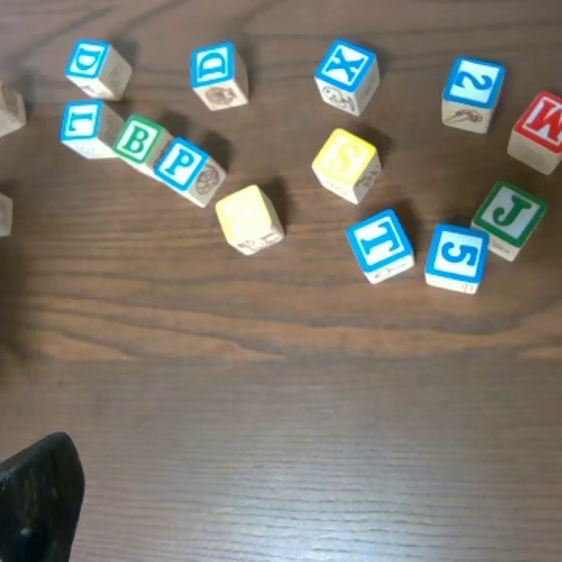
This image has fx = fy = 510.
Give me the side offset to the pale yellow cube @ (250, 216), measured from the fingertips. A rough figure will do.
4 centimeters to the left.
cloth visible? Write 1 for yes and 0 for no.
0
